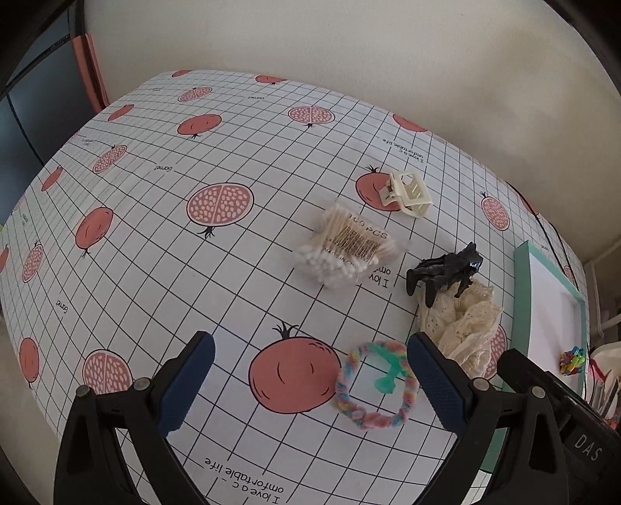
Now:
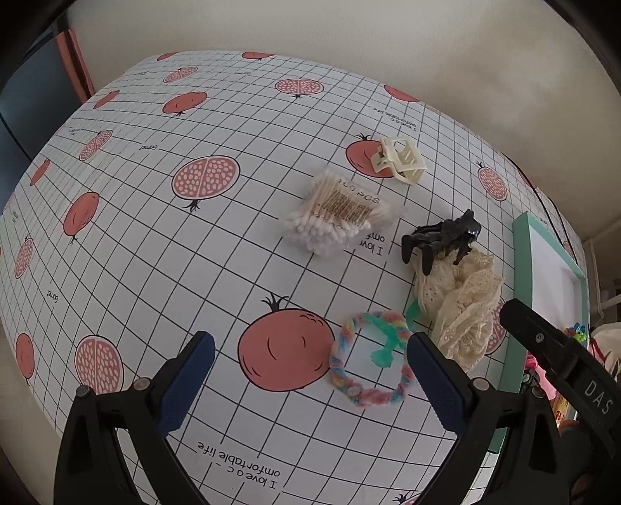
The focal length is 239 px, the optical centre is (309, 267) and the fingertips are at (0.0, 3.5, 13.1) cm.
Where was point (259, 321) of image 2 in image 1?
[270, 347]
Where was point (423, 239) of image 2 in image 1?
[426, 273]
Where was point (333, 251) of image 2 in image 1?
[342, 284]
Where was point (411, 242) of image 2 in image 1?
[415, 276]
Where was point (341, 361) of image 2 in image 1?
[346, 386]
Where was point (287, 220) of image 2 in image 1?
[300, 253]
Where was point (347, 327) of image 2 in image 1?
[353, 355]
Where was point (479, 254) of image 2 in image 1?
[480, 286]
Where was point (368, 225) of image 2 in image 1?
[376, 260]
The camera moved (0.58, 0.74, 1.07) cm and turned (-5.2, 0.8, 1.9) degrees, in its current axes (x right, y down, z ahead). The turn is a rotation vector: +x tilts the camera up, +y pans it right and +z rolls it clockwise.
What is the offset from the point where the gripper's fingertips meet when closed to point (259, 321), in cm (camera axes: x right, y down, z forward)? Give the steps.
Match in image 1: (270, 347)
Lens distortion: small
With the camera's turn undone = (270, 347) rotated by (5.2, -0.8, -1.9) degrees = (270, 325)
Shift in x = 270 − 259 = 11 px
Pixels from centre = 270 − 309 = -39 px
Depth = (focal length × move right − pixels from centre × move ahead) / shift = (239 × 0.58 − (-39) × 1.07) / 11 = (138.62 − (-41.73)) / 11 = 180.35 / 11 = 16.4 cm
Right of the camera ≈ -3.6 cm
Down from the camera ≈ 3.8 cm
From the fingertips = (right, down, depth) − fingertips = (-3.6, 3.8, 16.4) − (0.0, 3.5, 13.1) = (-3.6, 0.3, 3.3) cm
If I closed now, would that point be between the fingertips? no
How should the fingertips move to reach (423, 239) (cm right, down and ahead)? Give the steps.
Match in image 1: (426, 273)
Lens distortion: small
With the camera's turn undone = (426, 273) rotated by (5.2, -0.8, -1.9) degrees = (422, 248)
Shift in y = 248 − 239 = 9 px, too small to triangulate
Depth ≈ 17.7 cm
Right of the camera ≈ 9.2 cm
Down from the camera ≈ -2.3 cm
From the fingertips = (right, down, depth) − fingertips = (9.2, -2.3, 17.7) − (0.0, 3.5, 13.1) = (9.2, -5.8, 4.6) cm
If I closed now, would that point be between the fingertips? no
